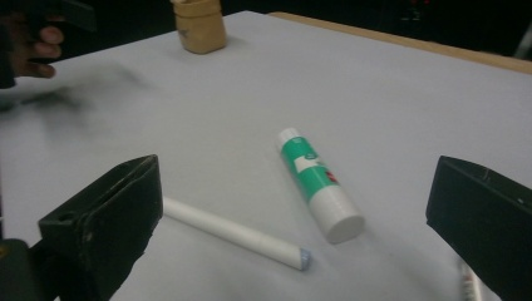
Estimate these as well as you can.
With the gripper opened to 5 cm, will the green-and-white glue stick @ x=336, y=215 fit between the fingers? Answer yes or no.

Yes.

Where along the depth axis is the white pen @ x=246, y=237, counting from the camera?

About 16.5 cm.

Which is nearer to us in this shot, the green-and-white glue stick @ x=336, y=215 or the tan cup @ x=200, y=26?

The green-and-white glue stick.

